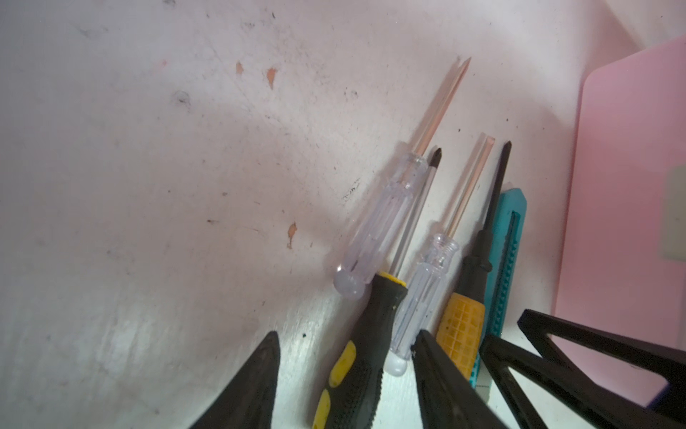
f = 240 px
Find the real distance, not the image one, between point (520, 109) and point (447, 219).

10.4 cm.

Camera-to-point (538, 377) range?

11.6 cm.

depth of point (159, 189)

8.7 cm.

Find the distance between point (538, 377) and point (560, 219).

15.2 cm.

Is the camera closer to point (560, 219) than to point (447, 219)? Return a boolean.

False

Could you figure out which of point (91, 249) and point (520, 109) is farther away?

Point (520, 109).

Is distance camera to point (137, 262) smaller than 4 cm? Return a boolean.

False

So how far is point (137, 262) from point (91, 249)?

1.3 cm.

